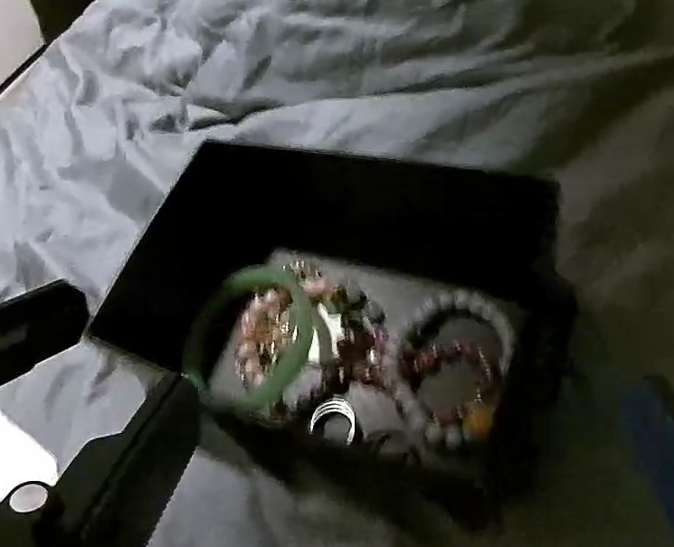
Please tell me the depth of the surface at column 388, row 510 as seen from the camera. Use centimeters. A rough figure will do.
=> 21
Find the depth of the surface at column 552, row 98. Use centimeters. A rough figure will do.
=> 27
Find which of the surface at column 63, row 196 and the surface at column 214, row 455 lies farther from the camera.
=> surface at column 63, row 196
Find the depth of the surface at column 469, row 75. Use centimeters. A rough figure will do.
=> 31
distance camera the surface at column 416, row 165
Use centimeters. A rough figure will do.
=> 22
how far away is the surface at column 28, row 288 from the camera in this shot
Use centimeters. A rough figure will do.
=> 36
